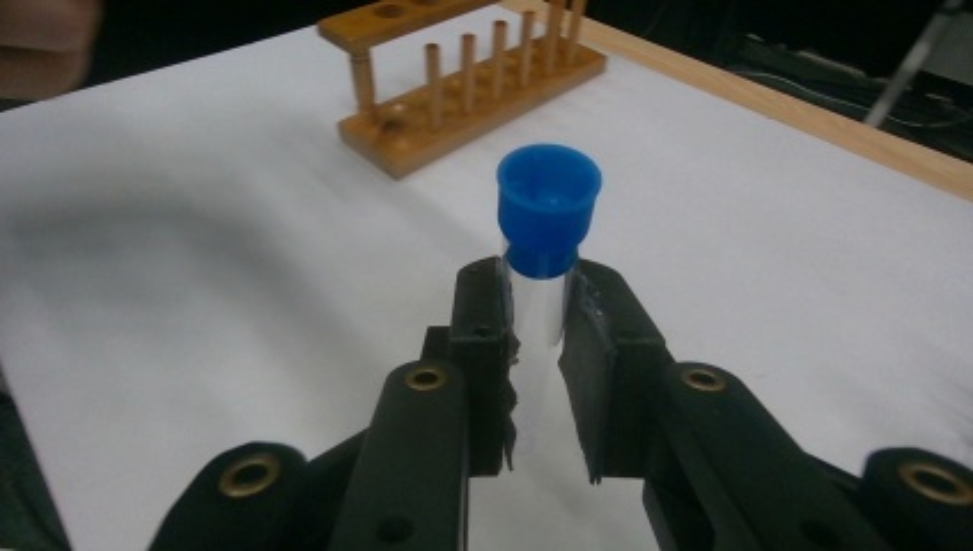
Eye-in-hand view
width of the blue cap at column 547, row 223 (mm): 13
